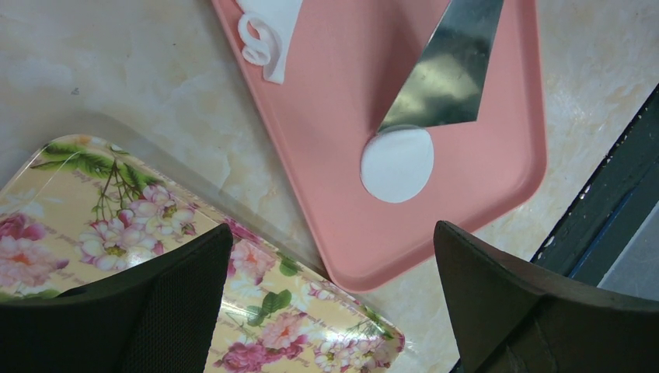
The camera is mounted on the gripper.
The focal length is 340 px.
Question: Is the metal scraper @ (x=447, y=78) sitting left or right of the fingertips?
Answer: Right.

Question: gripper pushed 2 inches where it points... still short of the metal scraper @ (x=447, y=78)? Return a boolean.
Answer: True

